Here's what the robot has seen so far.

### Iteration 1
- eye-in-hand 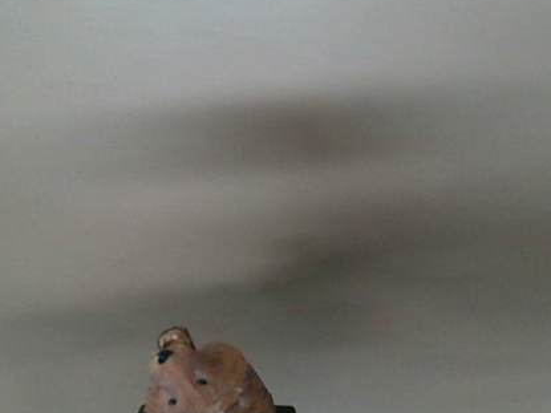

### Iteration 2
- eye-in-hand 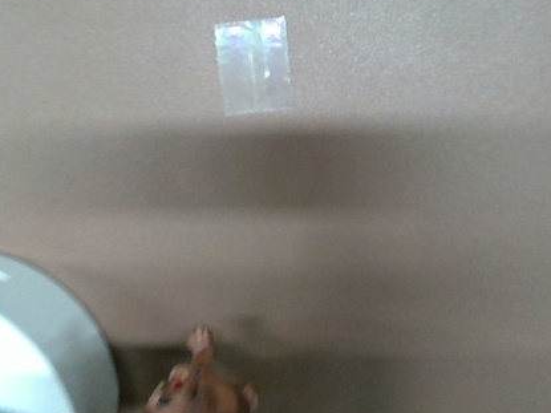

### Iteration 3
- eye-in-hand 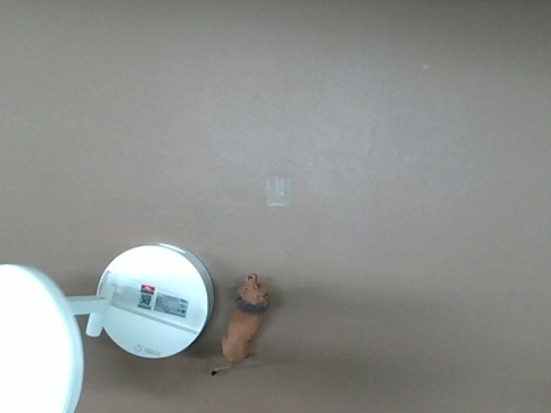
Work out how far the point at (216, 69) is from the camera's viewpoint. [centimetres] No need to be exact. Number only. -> 55
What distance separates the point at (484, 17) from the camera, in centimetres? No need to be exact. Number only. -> 54
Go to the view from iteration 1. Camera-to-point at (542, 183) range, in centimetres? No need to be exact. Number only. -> 25
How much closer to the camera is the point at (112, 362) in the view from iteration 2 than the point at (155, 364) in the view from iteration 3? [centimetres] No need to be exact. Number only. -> 35
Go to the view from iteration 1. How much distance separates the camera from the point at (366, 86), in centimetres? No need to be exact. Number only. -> 24
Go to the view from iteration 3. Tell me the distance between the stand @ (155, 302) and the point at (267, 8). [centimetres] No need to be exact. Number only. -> 32
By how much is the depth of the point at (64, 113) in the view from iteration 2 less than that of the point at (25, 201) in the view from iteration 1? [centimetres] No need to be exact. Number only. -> 6
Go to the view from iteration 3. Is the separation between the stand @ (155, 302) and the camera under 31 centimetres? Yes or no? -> No
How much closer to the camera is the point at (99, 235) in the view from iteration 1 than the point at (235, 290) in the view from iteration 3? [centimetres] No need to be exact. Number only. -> 29
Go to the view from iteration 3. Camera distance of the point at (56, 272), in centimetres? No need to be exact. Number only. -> 56
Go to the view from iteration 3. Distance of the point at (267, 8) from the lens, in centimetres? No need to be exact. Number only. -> 54
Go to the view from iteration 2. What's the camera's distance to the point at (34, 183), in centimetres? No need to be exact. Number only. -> 20
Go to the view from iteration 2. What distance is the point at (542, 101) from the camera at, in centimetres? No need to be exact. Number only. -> 18
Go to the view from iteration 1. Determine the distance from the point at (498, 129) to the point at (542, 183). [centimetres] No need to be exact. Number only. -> 4
